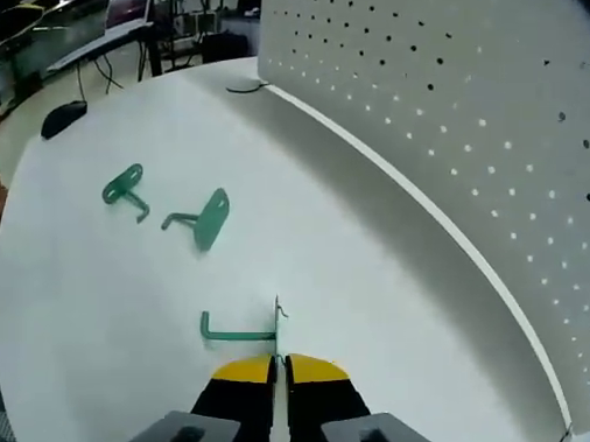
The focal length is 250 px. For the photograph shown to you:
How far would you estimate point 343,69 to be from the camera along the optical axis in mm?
222

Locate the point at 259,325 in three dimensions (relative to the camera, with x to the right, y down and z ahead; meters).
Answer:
(-0.020, 0.060, 0.130)

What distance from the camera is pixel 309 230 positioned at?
17.9cm

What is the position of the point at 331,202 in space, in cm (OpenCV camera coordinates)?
(3.0, -1.5, 20.0)

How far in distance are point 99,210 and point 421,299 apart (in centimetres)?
26.8

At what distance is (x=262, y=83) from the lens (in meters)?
0.354

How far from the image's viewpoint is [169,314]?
0.409 feet

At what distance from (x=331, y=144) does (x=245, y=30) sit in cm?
244.6

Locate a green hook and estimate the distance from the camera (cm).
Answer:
(241, 336), 12.4 cm

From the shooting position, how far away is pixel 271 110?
0.293 meters

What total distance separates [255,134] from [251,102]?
0.089 m

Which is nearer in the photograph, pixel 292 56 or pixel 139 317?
pixel 139 317

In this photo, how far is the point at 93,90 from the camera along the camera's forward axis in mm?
2300

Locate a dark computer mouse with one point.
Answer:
[62, 119]

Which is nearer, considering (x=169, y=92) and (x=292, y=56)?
(x=292, y=56)

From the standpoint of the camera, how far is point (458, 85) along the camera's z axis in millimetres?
138

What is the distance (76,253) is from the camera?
13.5 cm

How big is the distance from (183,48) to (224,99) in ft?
14.050

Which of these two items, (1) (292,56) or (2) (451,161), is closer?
(2) (451,161)
